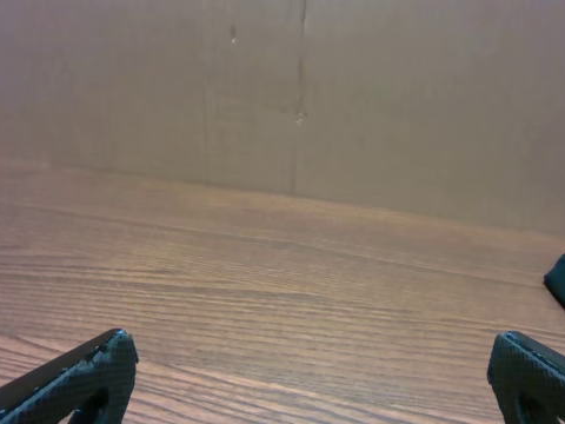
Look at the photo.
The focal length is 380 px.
The nearer to the camera, of point (346,340) and point (267,169), is point (346,340).
Depth comparison of point (124,225) and point (258,170): the farther is point (258,170).
Measured from the camera, point (324,35) is fifty-two centimetres away.
The range from the camera to point (376,113) is fifty-six centimetres.
